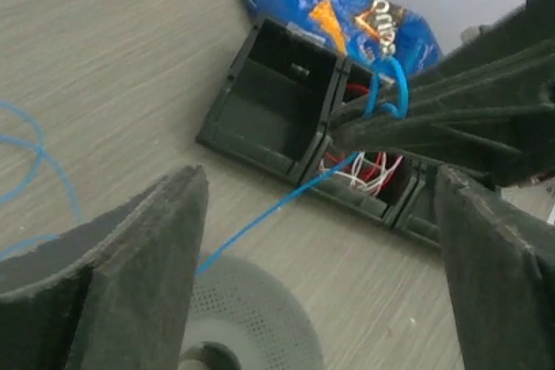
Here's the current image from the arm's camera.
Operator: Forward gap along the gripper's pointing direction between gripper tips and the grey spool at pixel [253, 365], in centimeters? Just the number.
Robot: 3
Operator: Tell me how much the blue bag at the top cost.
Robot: The photo doesn't show what the bag cost, so I can't tell.
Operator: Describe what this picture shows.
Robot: Dark gripper fingers and a blue cord appear above a wood-look surface with a black compartmented tray holding red and white strands, a shiny blue bag and a grey perforated disc.
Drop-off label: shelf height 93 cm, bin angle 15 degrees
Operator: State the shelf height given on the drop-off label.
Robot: 93 cm
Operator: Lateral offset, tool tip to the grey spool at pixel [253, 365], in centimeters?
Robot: left by 6
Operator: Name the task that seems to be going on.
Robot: Handling a blue cord
